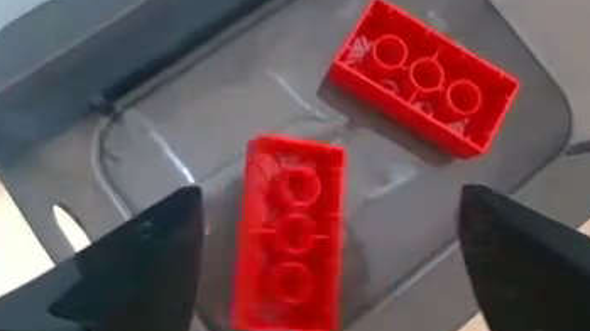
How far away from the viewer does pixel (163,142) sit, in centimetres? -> About 20.8 centimetres.
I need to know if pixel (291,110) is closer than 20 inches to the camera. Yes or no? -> yes
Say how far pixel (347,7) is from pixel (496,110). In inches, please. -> Close to 2.9 inches.
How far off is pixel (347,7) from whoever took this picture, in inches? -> The camera is 8.7 inches from pixel (347,7).
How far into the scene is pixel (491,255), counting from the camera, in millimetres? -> Approximately 95 millimetres.
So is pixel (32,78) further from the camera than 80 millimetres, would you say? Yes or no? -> yes
